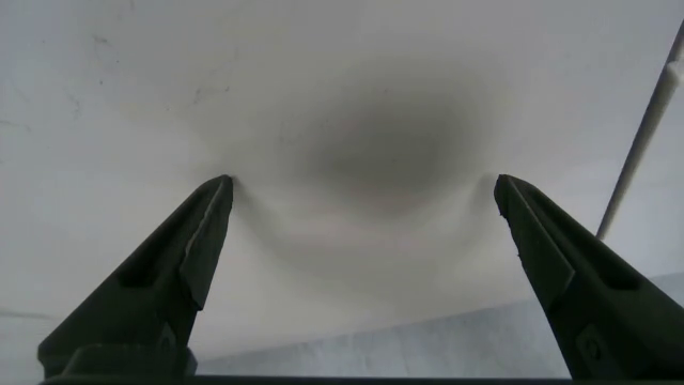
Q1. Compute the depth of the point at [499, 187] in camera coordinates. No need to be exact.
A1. Around 16 cm.

